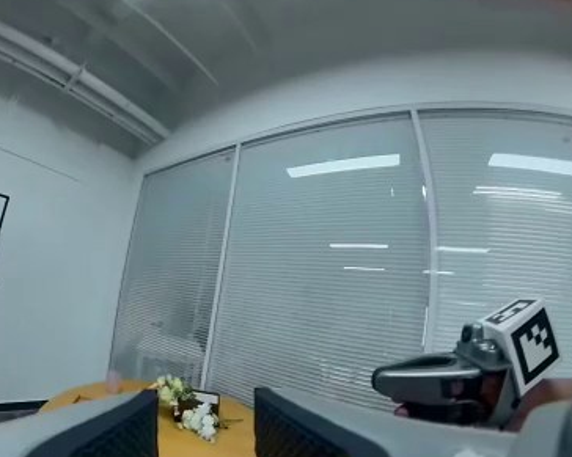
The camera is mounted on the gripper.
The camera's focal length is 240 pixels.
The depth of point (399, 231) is 1183 mm.
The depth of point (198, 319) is 1377 mm.
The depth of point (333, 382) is 1013 mm.
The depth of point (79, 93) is 1409 mm.
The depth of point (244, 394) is 1104 mm.
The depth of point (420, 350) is 962 mm.
